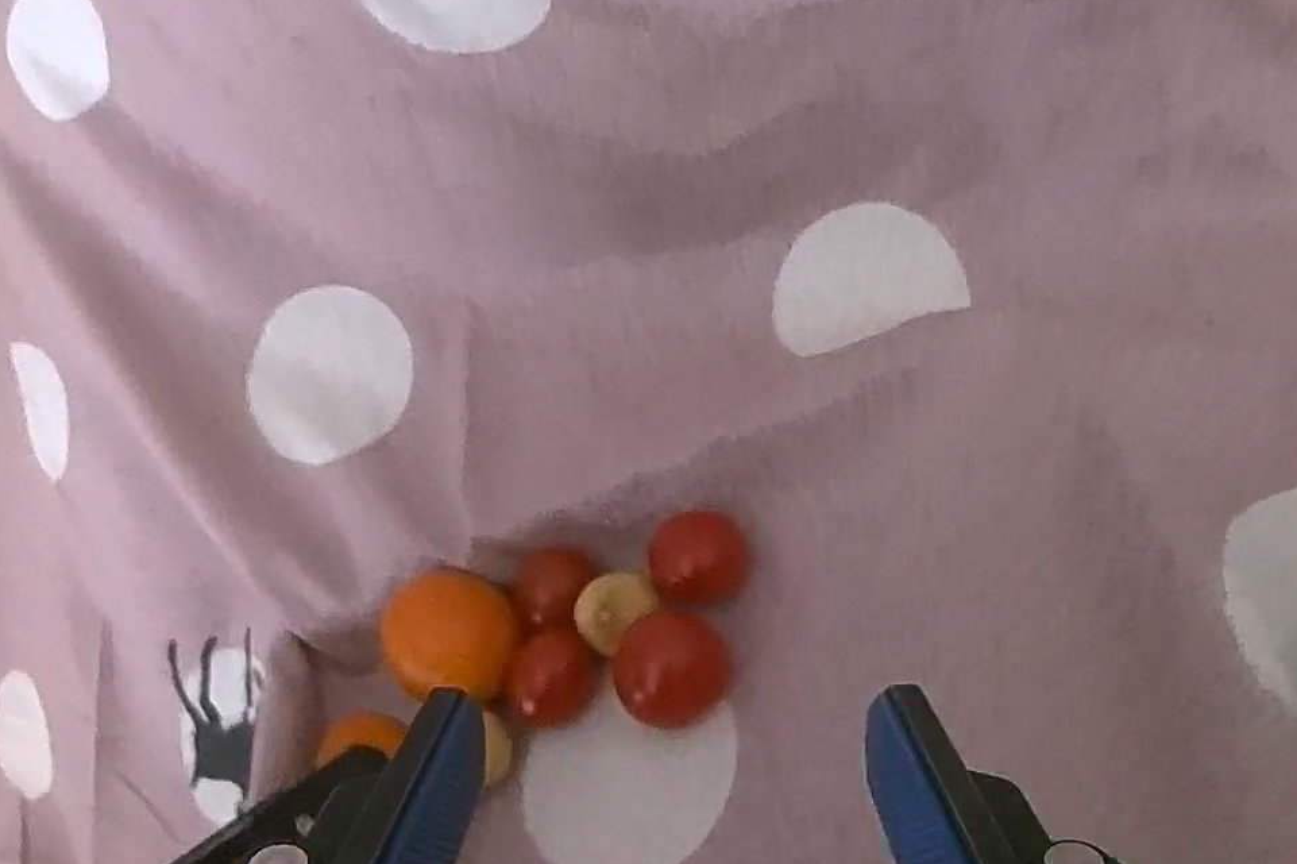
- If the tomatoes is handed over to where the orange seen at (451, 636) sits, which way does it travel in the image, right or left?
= left
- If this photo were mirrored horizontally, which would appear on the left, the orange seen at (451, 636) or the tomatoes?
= the tomatoes
